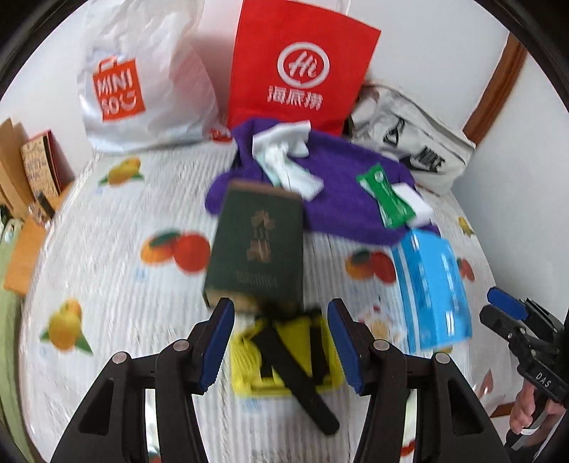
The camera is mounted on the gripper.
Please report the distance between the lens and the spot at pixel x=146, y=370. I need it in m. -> Looks like 0.063 m.
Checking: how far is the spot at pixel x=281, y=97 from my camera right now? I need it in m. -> Somewhere near 0.316 m.
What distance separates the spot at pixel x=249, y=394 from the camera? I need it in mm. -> 154 mm, roughly.
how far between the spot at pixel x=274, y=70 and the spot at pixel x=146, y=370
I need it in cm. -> I get 39.5 cm.
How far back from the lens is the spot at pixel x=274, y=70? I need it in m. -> Roughly 0.269 m.
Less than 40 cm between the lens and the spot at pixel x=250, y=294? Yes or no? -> yes
